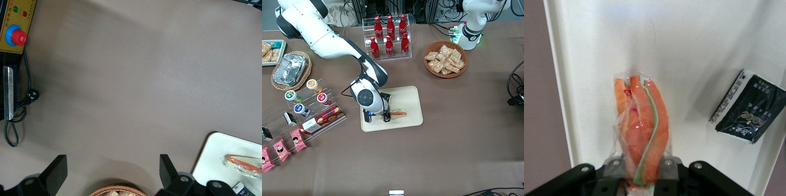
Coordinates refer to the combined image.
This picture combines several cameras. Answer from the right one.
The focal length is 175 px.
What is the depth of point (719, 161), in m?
0.239
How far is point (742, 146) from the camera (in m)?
0.233
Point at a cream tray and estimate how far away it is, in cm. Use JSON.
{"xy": [691, 46], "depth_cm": 18.0}
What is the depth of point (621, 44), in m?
0.174
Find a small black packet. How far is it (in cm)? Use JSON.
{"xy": [749, 113], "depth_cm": 18.1}
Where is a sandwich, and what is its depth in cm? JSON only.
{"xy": [641, 128], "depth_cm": 12.9}
